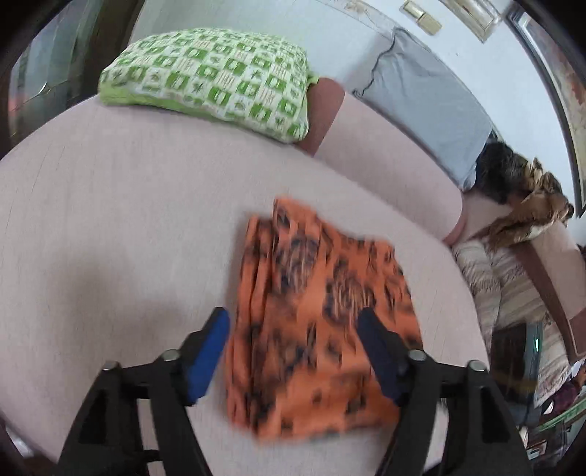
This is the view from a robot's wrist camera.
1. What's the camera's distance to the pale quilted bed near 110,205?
0.199 m
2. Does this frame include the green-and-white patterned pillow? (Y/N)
Y
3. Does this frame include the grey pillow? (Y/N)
Y
